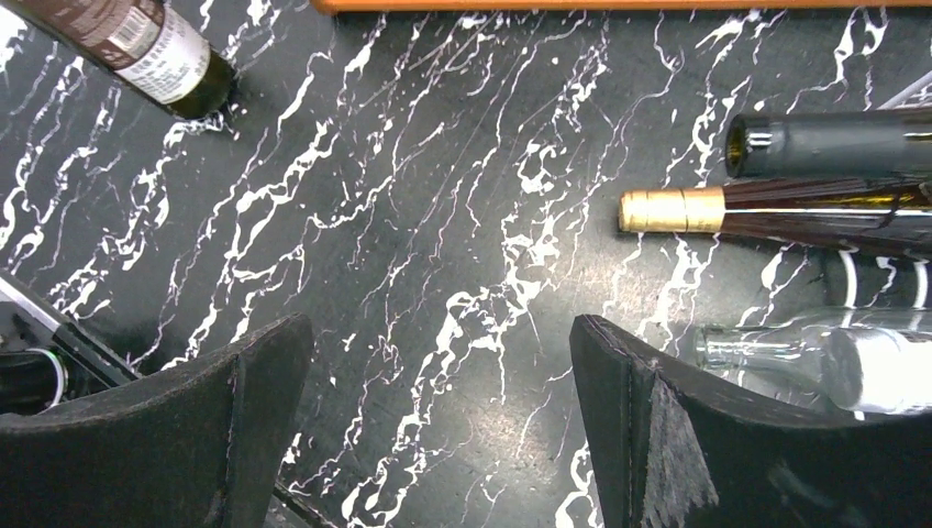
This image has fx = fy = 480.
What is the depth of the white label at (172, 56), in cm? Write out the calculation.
Physical size ≈ 6.4 cm
Endpoints: (145, 92), (194, 30)
Apparent size = √((194 - 145)² + (92 - 30)²) = 79 px
Distance = focal length · physical size / apparent size = 480 · 6.4 / 79 = 38.9 cm
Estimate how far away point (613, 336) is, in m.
0.121
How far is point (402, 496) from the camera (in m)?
0.370
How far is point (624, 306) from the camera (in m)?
0.351
